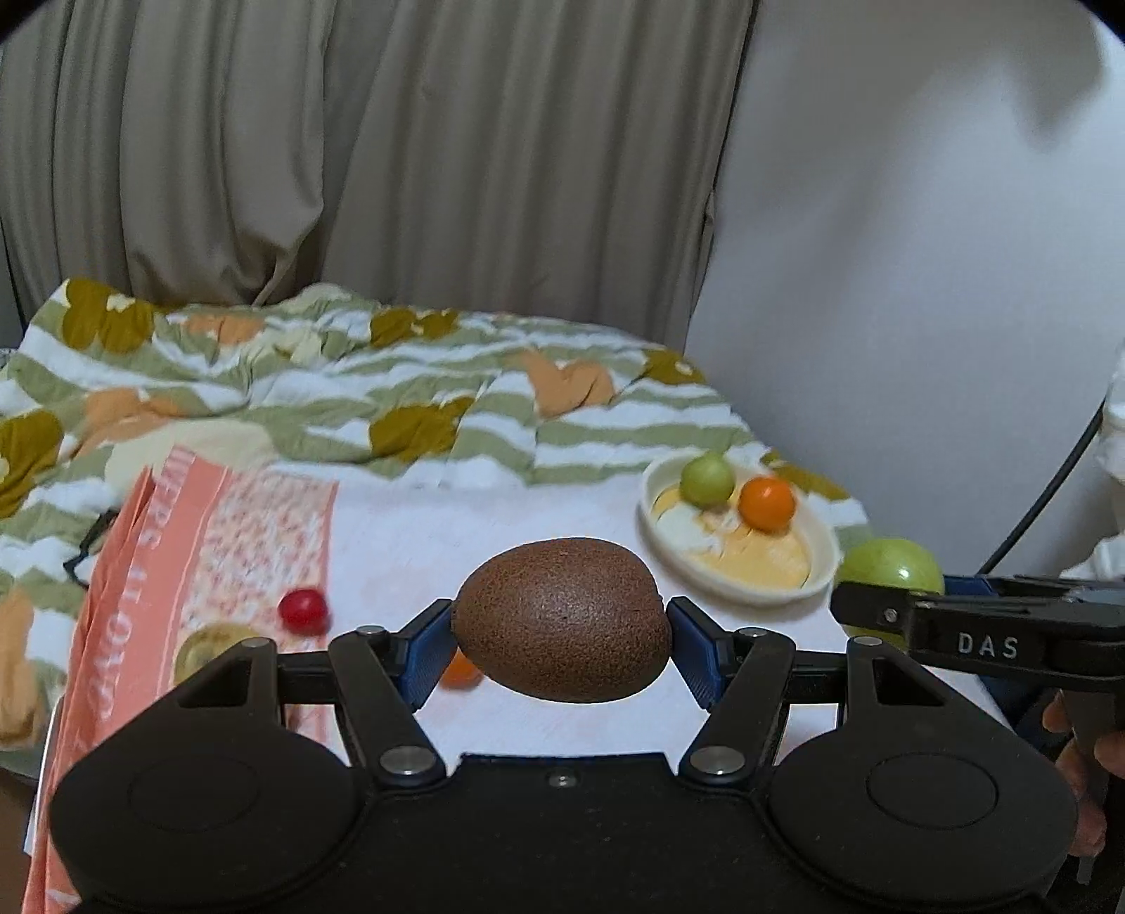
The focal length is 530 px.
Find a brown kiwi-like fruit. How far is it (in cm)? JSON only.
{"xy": [560, 620], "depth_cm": 12.8}
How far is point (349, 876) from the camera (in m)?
0.040
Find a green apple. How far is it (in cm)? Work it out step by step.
Location: (709, 477)
Opposite edges: (681, 496), (731, 468)
Apparent span = sqrt((731 - 681)^2 + (496 - 468)^2) = 57 px
Physical span ≈ 5.6 cm
Depth = focal length * physical span / apparent span = 530 * 5.6 / 57 = 52.1 cm
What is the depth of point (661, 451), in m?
0.955
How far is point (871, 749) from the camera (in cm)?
5.7
